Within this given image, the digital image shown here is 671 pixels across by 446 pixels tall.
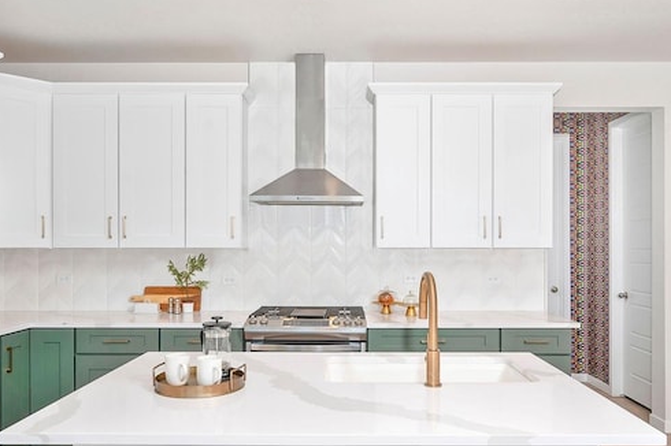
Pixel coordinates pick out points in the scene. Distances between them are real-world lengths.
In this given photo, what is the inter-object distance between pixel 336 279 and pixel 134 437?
274 cm

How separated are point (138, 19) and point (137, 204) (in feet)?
3.70

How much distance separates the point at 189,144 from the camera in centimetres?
375

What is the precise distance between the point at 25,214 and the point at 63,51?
3.67ft

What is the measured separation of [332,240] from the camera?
13.4ft

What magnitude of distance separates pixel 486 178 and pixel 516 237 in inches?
16.8

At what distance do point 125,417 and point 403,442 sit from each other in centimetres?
73

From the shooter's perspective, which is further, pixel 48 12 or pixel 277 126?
pixel 277 126

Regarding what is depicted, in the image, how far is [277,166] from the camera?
4.11 m

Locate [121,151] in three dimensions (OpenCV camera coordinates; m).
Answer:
(-1.38, -0.46, 3.74)

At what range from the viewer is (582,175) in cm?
532

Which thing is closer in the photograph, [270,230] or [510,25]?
[510,25]

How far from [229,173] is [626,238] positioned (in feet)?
11.1

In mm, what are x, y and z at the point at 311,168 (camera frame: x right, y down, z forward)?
(-160, -361, 3877)

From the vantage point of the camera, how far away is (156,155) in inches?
148

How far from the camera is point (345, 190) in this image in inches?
142

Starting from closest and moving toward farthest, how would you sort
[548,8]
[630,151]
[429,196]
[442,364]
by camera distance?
[442,364]
[548,8]
[429,196]
[630,151]

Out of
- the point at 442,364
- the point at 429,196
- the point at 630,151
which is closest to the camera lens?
the point at 442,364

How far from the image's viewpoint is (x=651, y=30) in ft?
11.2

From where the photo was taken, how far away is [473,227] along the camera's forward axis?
3.70 metres

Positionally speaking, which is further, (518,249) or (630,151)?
(630,151)

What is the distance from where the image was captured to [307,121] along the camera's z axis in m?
3.92

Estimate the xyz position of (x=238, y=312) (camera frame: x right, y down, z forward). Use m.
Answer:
(-0.66, 0.62, 3.94)
